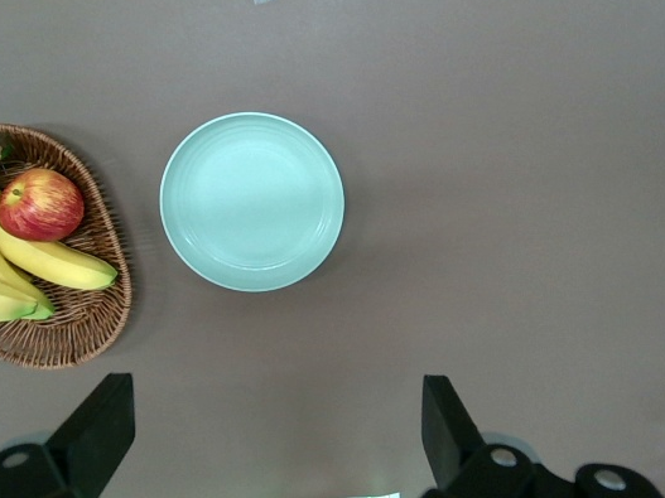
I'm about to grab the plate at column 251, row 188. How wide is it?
19.7 centimeters
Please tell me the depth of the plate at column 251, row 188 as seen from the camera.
54.2 centimeters
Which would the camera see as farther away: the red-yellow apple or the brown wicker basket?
the brown wicker basket
